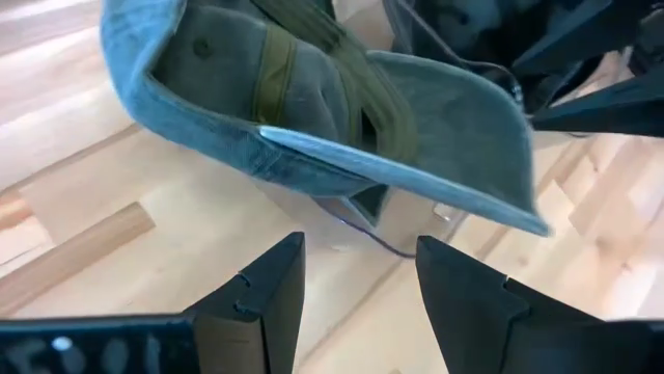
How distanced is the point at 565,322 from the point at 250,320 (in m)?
0.054

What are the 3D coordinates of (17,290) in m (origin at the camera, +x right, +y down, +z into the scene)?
(-0.206, 0.065, 0.216)

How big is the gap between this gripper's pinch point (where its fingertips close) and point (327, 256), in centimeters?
19.5

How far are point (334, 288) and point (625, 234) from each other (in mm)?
451

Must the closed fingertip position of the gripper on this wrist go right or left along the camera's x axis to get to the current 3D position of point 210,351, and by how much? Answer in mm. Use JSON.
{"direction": "left", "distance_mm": 24}

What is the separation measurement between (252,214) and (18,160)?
167 millimetres

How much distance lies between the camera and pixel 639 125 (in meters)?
0.184

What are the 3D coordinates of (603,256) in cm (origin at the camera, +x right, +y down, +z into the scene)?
(35.6, 8.7, 44.1)

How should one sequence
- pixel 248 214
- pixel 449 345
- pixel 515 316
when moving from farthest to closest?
pixel 248 214
pixel 449 345
pixel 515 316

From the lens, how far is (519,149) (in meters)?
0.226

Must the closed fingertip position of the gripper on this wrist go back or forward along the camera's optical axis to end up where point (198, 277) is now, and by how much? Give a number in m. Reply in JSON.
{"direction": "forward", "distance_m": 0.147}

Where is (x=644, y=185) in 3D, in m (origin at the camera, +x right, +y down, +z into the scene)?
(0.488, -0.008, 0.523)

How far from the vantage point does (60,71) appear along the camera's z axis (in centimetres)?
25.7

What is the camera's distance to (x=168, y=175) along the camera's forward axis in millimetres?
268

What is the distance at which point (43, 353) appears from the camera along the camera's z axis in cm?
3.6

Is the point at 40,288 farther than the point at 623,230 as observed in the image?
No

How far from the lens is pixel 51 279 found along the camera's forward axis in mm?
223

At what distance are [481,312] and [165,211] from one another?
250 millimetres

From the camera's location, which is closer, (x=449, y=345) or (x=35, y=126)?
(x=449, y=345)

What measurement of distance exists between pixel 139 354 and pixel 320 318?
0.863ft

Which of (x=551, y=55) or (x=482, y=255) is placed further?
(x=482, y=255)

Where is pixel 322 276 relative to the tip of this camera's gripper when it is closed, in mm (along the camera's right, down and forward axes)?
(-21, 56, 184)

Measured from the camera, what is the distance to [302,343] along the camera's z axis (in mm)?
272

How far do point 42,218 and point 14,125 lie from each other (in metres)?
0.072

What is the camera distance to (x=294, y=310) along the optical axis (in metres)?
0.087

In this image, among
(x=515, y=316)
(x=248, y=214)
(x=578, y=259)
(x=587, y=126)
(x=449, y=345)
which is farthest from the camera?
(x=578, y=259)

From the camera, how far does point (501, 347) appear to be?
0.211 feet
